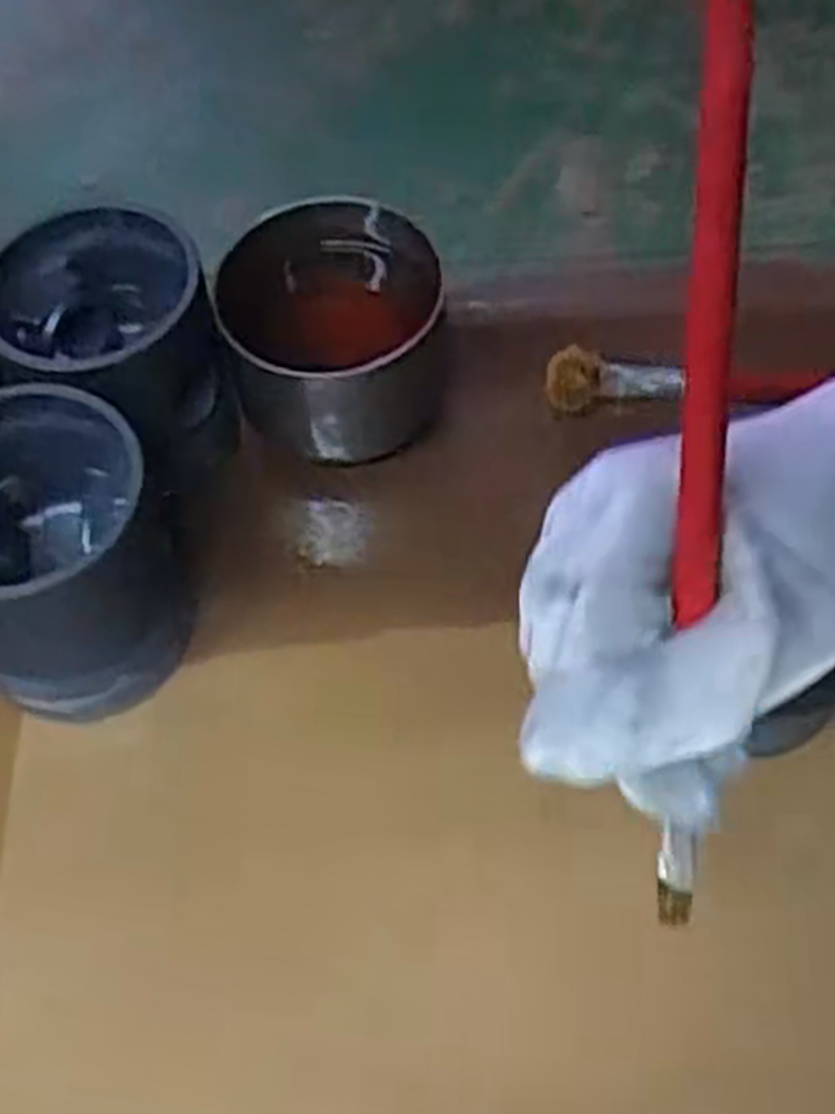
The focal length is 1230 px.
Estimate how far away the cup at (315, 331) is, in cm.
58.5
